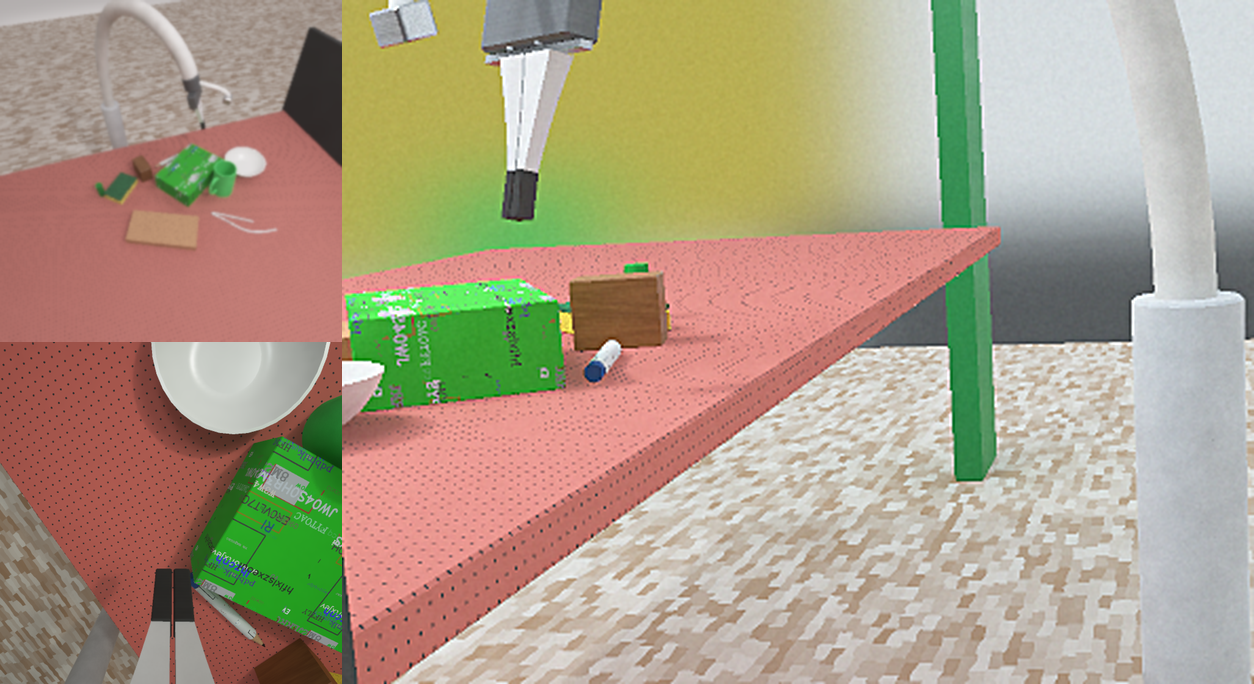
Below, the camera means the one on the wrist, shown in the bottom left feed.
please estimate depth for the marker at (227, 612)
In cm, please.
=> around 26.4 centimeters
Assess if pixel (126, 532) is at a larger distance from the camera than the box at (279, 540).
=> yep
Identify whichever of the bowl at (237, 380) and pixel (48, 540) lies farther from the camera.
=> pixel (48, 540)
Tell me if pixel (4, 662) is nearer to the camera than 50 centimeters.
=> nope
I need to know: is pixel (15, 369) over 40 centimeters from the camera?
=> nope
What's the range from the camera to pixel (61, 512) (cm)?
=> around 25.5 centimeters
